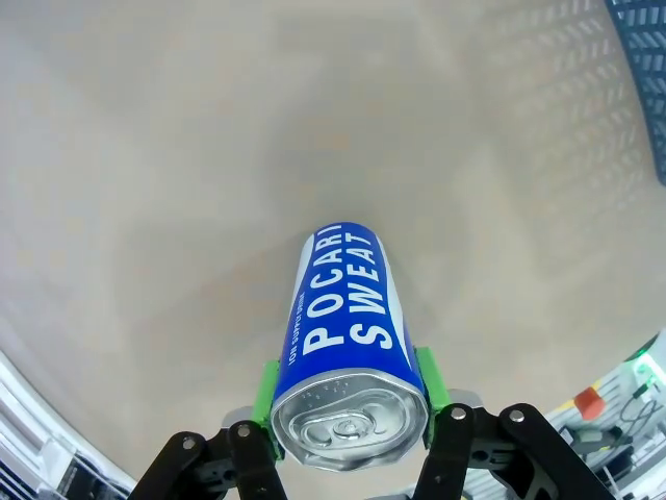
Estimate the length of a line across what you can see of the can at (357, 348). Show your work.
True size: about 4.7 cm
Endpoints: (286, 336), (415, 359)
Size in the image = sqrt((415 - 286)^2 + (359 - 336)^2) = 131 px
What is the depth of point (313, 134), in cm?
20.8
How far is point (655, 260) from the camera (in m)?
0.259
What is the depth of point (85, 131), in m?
0.193
